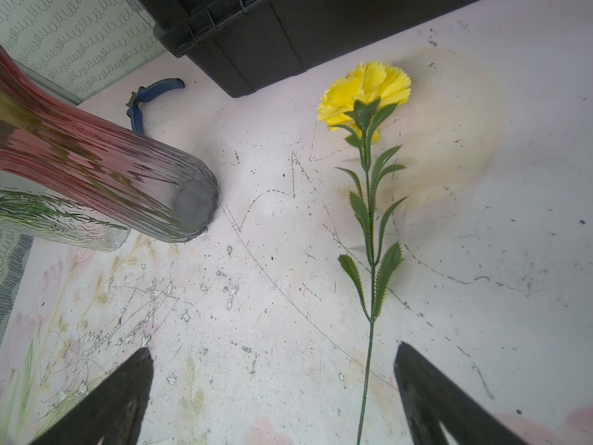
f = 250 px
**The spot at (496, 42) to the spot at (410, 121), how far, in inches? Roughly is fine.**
Approximately 3 in

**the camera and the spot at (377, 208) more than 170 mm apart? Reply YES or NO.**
YES

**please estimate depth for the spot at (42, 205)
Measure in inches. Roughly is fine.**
Approximately 11 in

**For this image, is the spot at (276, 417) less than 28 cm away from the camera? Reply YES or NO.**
YES

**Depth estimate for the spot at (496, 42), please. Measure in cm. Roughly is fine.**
Approximately 22 cm

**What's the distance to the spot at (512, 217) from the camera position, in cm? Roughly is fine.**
Approximately 18 cm

